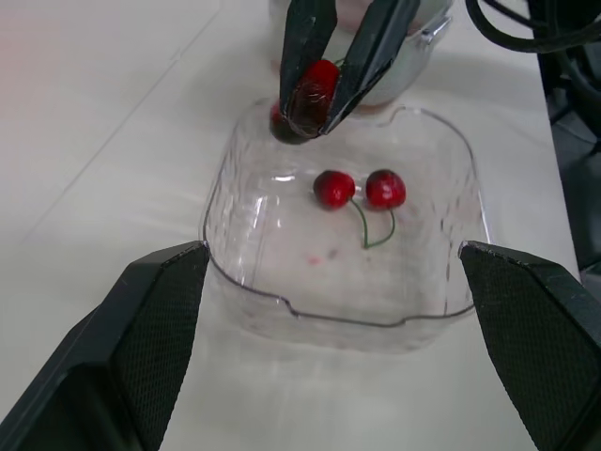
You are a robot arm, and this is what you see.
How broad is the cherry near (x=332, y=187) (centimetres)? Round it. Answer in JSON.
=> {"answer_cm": 3}
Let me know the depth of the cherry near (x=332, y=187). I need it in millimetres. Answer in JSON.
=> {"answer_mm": 276}
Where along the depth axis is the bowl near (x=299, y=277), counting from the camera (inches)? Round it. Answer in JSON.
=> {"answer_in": 10}
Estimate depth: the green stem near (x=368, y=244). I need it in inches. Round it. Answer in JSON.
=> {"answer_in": 11}
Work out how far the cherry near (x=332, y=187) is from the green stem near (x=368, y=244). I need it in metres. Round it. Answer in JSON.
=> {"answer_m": 0.05}
